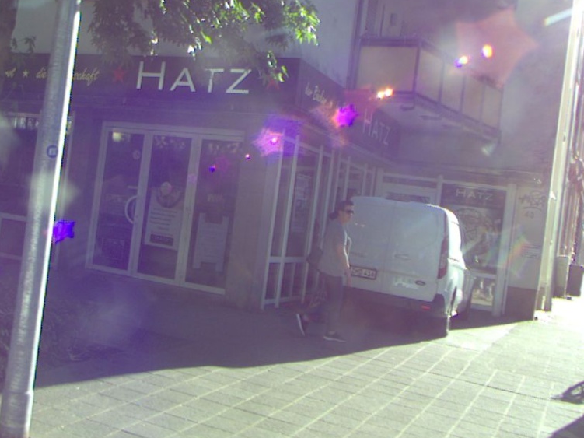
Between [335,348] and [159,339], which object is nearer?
[159,339]

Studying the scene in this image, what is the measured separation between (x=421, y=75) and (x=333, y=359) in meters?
6.67

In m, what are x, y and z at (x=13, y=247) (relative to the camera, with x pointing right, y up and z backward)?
(-4.71, -0.47, -12.44)

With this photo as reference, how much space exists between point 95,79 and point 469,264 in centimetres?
708

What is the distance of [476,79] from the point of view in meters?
15.9

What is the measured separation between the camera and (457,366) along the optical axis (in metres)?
9.40

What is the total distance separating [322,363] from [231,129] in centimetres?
412

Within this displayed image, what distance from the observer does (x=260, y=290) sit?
11069 mm

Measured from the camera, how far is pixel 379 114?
48.9ft

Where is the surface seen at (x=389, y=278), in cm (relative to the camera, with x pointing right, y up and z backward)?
(133, -81, -1150)

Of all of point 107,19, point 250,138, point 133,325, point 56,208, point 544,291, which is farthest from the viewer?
point 544,291

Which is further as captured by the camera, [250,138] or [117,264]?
[117,264]

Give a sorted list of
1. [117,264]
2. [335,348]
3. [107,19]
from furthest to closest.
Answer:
1. [117,264]
2. [335,348]
3. [107,19]

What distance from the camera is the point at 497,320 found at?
15.9m

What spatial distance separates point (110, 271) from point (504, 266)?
26.8 ft

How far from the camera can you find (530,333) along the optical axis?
47.6ft

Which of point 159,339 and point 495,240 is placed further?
point 495,240

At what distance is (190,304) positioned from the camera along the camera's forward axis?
1080 centimetres

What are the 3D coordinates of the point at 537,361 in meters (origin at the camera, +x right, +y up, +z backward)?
(3.14, -1.79, -10.98)

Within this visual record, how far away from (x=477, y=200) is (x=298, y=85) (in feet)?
23.4

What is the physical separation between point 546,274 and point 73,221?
11.8m

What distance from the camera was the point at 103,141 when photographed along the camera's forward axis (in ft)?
39.7

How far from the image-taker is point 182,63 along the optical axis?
10.9m
